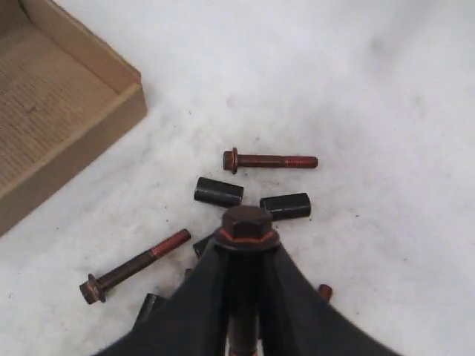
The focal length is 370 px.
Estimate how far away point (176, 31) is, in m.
0.37
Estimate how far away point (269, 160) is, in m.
0.30
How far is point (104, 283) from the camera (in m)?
0.24
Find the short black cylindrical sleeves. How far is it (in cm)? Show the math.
Position in the image: (217, 192)
Opposite edges: (195, 188), (242, 199)
Apparent span = sqrt((242 - 195)**2 + (199 - 188)**2) = 48 px
Physical span ~ 3.6 cm
Distance = focal length * physical span / apparent span = 370 * 3.6 / 48 = 27.8 cm
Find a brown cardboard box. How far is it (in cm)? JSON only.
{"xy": [74, 159], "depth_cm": 26.1}
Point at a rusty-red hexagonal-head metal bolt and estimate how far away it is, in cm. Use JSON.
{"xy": [246, 222], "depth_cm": 10.4}
